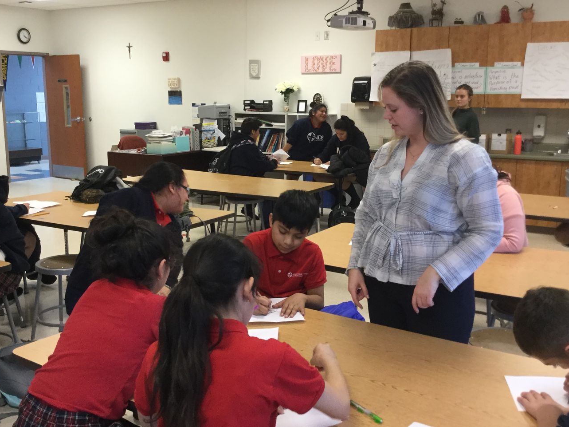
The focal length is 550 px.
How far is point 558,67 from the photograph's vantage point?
6.19 m

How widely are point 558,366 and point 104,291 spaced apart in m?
1.24

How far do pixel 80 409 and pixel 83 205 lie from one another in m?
3.02

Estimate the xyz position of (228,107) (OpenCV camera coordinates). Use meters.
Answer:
(-0.88, -1.65, 8.61)

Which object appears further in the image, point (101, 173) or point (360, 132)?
point (360, 132)

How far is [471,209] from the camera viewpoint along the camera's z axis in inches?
64.6

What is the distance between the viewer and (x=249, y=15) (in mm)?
8353

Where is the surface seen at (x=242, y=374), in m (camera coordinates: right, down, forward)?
(-0.09, 0.34, 1.15)

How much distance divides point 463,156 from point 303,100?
6.55 metres

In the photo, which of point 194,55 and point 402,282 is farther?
point 194,55

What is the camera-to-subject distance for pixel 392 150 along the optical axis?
6.04ft

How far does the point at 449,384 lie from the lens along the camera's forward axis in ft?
4.90

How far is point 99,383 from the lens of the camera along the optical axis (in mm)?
1466

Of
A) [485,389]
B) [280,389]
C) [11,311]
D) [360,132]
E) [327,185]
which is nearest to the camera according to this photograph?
[280,389]

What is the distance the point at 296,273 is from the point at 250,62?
6707 mm

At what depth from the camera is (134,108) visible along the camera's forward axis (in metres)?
9.73

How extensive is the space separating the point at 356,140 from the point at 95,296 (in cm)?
509

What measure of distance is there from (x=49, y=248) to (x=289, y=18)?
15.3 feet

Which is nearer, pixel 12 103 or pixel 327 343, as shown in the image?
pixel 327 343

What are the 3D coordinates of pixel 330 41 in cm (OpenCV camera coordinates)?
(64, -240, 774)

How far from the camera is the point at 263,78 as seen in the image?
8403 millimetres

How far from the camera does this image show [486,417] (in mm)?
1340

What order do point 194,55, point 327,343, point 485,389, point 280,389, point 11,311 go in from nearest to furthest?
point 280,389
point 485,389
point 327,343
point 11,311
point 194,55
